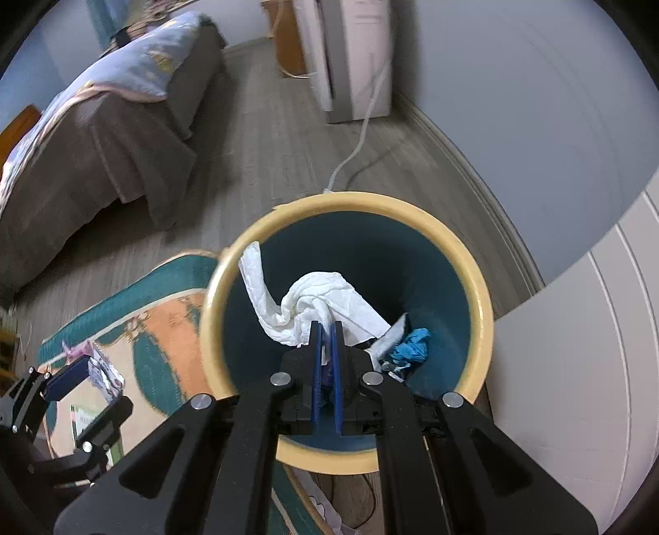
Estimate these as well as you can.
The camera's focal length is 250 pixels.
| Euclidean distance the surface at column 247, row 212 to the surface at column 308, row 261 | 393 mm |
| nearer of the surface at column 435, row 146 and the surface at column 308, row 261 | The surface at column 308, row 261 |
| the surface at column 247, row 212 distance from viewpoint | 626 mm |
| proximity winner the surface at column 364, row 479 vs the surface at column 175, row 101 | The surface at column 364, row 479 |
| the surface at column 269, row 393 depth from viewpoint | 71 mm |
